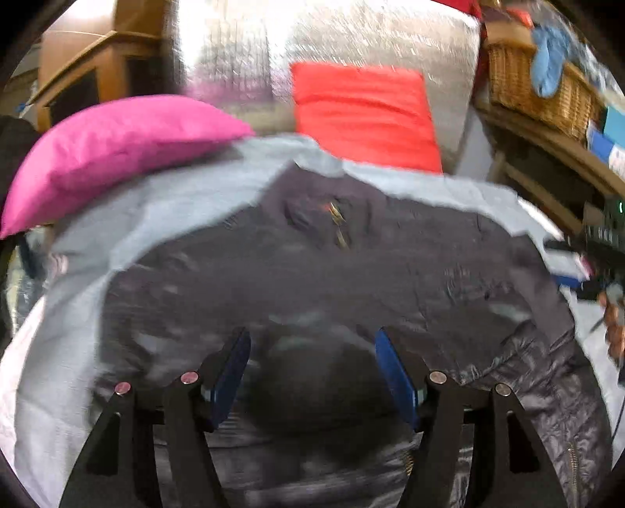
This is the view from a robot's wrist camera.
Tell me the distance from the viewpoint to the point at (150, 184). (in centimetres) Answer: around 25 centimetres
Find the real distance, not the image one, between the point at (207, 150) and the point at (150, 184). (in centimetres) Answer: around 9 centimetres
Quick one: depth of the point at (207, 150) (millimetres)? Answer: around 245 millimetres
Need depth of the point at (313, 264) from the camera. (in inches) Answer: around 8 inches
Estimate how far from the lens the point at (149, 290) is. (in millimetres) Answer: around 163 millimetres
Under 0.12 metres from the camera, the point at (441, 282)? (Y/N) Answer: N
